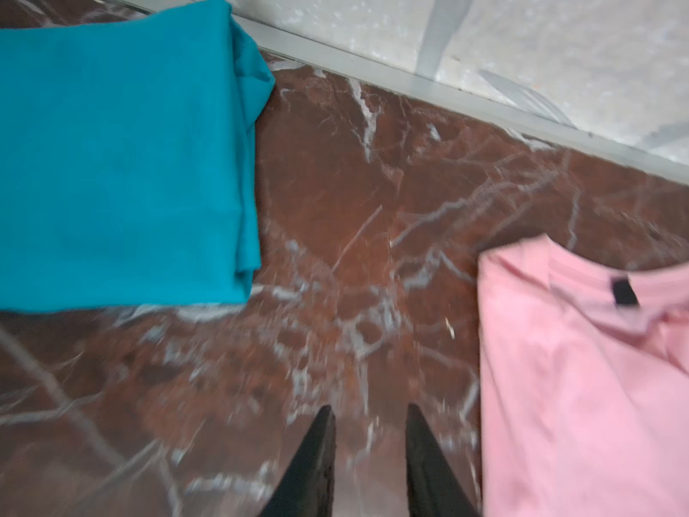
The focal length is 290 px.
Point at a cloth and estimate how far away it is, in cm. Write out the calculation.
Location: (108, 117)
Endpoints: (108, 23), (120, 304)
Apparent size = √((120 - 108)² + (304 - 23)²) = 281 px
Physical size ≈ 18.4 cm
Distance from the camera = focal length · physical size / apparent size = 290 · 18.4 / 281 = 19.0 cm
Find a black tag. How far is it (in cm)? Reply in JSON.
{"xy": [622, 289], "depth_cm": 22.6}
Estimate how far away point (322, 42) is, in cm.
26.1
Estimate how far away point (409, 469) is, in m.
0.082
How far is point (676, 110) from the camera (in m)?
0.224
